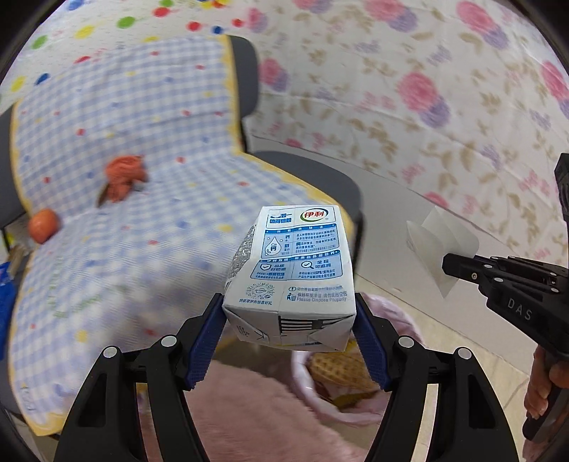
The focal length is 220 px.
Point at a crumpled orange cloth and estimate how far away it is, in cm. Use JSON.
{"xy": [123, 173], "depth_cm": 31.0}
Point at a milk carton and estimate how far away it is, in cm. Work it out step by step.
Position in the image: (293, 265)
Edges: (227, 278), (352, 278)
Span in pixels = 352 - 227 = 125 px
Actual span ≈ 7.0 cm
Distance = focal length · actual span / span in pixels = 220 · 7.0 / 125 = 12.3 cm
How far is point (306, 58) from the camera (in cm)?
50.5
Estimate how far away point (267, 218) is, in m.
0.172
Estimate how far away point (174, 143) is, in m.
0.423
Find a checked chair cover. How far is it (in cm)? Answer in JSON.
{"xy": [142, 149], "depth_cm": 37.7}
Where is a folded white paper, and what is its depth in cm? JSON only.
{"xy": [439, 245], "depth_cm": 15.3}
